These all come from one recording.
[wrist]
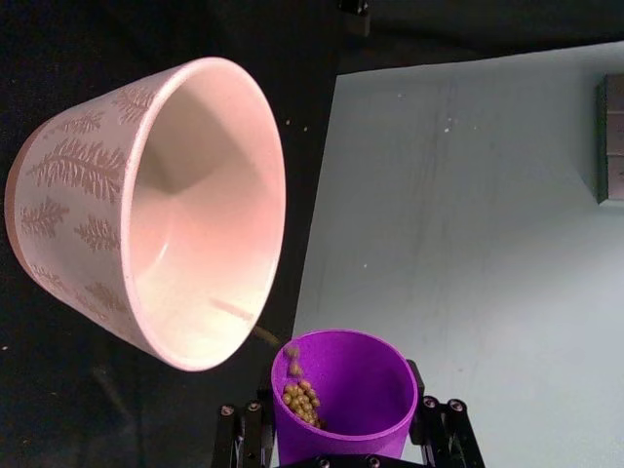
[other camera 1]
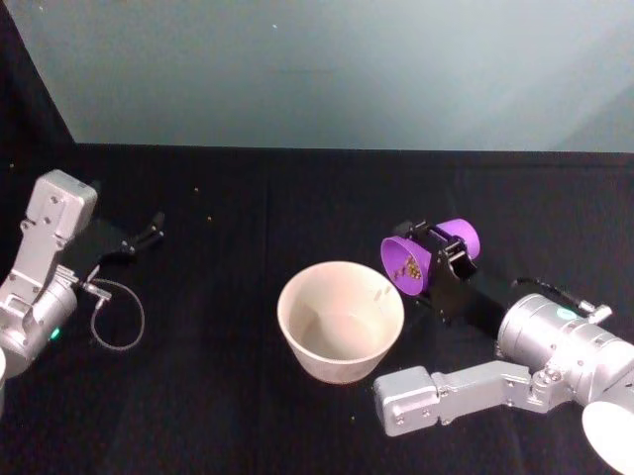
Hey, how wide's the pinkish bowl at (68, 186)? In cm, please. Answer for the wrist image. Around 13.4 cm.
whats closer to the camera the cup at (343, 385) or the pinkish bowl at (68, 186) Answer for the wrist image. The pinkish bowl.
